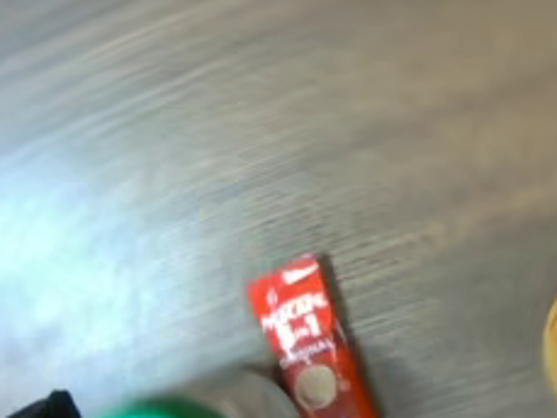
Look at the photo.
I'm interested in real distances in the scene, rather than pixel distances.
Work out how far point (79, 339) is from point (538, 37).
It comes to 9.5 inches.
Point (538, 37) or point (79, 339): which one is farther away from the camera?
Point (79, 339) lies farther out.
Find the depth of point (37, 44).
Its depth is about 15.6 inches.
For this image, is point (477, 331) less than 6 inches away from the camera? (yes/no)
no
